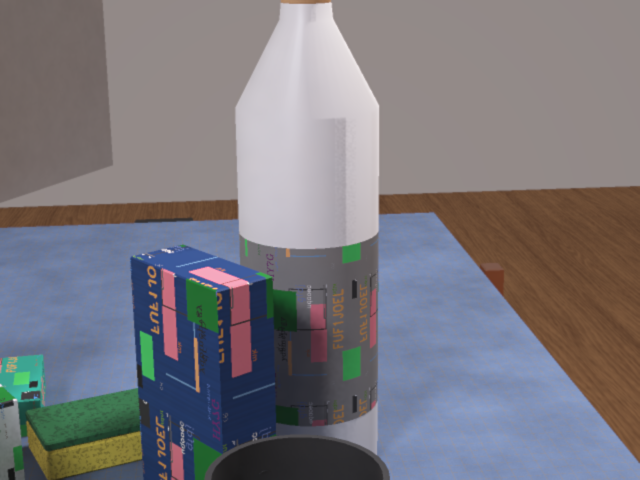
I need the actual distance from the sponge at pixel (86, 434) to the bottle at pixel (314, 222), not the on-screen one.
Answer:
207 millimetres.
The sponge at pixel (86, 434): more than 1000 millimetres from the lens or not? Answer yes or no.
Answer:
No.
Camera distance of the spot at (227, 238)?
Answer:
1228 millimetres.
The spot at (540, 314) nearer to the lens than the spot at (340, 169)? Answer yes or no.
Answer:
No.
